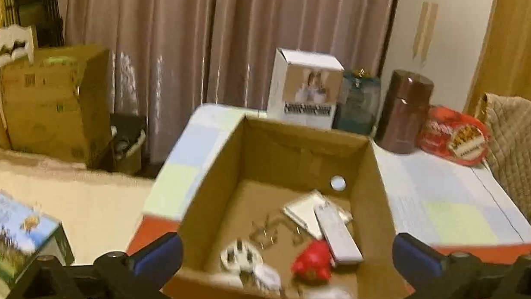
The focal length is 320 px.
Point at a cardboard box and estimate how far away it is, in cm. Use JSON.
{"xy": [305, 80], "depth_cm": 68.2}
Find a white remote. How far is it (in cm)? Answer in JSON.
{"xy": [346, 252], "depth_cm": 42.1}
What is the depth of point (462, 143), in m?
0.76
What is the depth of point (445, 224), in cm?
55.3
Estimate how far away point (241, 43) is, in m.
1.52
